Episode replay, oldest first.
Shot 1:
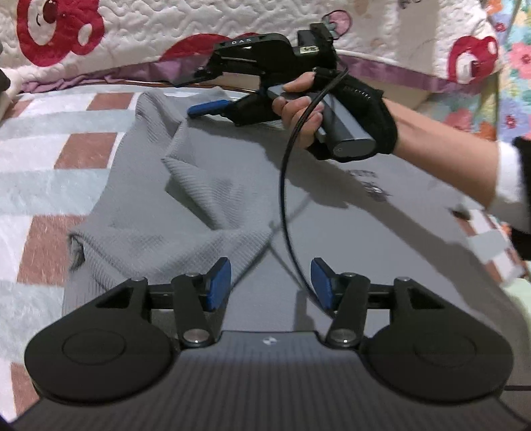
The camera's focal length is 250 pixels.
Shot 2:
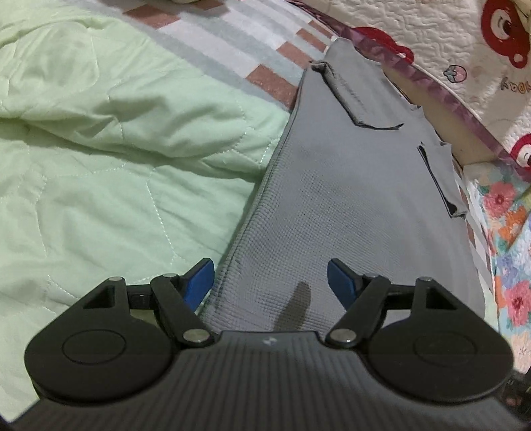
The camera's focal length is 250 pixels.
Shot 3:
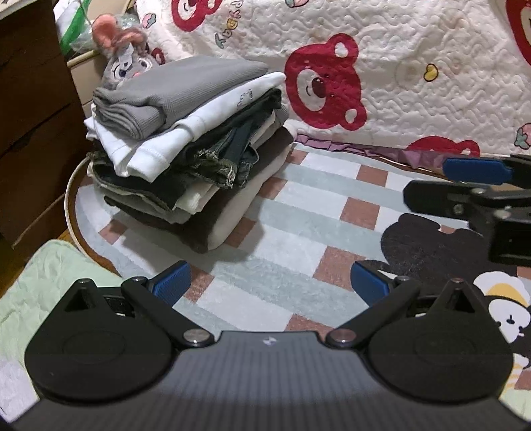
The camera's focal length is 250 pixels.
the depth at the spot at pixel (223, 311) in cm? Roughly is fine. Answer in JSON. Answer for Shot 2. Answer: {"answer_cm": 14}
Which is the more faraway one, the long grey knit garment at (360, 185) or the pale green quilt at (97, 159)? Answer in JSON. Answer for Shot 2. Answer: {"answer": "long grey knit garment"}
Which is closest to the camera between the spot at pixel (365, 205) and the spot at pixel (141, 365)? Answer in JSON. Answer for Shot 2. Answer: {"answer": "spot at pixel (141, 365)"}
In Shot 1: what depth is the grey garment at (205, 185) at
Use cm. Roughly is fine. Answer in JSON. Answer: {"answer_cm": 20}
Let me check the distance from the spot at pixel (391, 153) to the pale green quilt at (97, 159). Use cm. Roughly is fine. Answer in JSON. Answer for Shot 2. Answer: {"answer_cm": 38}
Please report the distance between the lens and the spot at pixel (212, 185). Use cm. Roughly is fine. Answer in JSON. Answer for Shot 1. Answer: {"answer_cm": 21}
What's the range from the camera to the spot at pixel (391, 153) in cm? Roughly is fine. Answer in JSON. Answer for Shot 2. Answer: {"answer_cm": 35}
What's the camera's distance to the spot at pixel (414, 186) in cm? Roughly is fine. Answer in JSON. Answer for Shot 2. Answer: {"answer_cm": 36}
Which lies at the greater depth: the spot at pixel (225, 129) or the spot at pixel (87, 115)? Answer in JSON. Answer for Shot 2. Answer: {"answer": "spot at pixel (225, 129)"}
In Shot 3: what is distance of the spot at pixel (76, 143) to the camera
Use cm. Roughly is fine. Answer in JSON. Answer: {"answer_cm": 48}
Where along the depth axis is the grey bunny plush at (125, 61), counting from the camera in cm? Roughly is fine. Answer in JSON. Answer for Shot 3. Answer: {"answer_cm": 54}
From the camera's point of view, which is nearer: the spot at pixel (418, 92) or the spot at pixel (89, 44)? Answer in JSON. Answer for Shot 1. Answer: {"answer": "spot at pixel (89, 44)"}
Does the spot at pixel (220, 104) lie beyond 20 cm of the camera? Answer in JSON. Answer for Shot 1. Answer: {"answer": true}
